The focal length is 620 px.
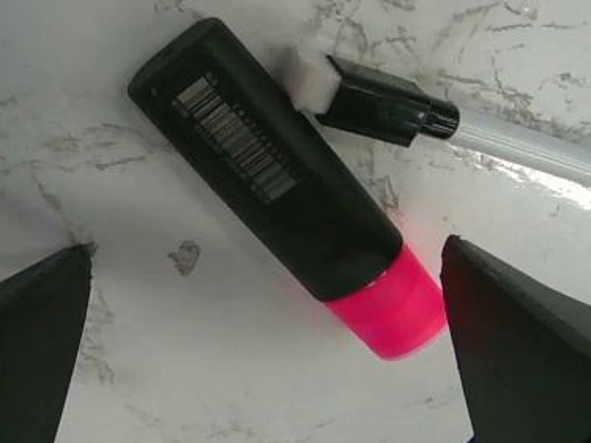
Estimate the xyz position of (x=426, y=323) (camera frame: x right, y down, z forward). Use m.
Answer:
(0.035, 0.027, 0.168)

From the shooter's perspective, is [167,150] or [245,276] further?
[245,276]

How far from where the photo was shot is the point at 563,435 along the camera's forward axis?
0.092 meters

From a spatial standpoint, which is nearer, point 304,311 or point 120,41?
point 120,41

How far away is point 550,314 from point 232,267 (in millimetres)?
86

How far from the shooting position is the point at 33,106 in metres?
0.125

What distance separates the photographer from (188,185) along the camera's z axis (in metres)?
0.146

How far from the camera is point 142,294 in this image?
0.530 feet

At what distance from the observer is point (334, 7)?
128 mm

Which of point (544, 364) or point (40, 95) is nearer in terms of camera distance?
point (544, 364)

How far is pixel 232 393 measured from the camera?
0.194 m

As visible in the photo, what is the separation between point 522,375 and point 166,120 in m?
0.080

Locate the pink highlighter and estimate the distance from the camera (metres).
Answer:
[284, 185], 0.135 metres

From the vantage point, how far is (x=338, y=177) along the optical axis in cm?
13.9

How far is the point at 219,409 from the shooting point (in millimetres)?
197

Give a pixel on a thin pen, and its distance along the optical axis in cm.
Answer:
(497, 137), 15.0 cm

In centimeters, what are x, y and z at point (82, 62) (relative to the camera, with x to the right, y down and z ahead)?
(-4.3, -3.2, 12.2)

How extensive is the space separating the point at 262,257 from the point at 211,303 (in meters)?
0.020

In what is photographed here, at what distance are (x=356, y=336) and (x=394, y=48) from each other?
0.079 metres
